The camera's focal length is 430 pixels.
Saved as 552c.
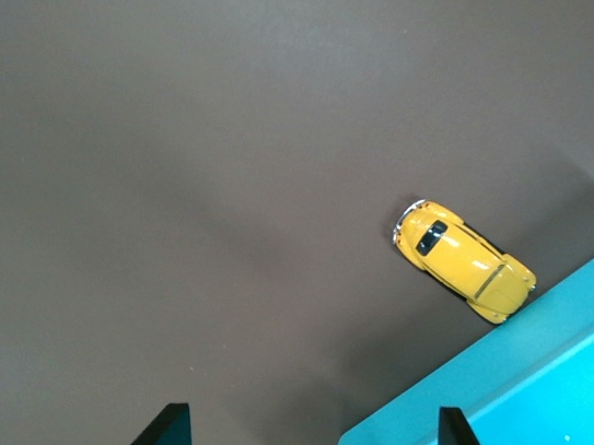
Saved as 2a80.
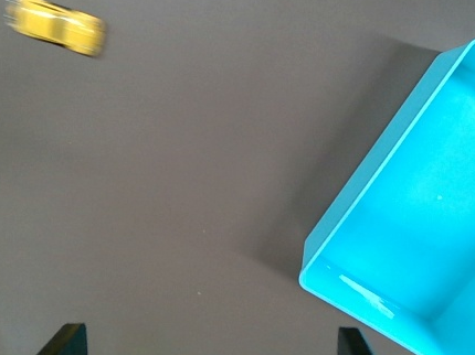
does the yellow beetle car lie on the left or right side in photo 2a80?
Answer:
left
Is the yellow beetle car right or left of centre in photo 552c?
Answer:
right
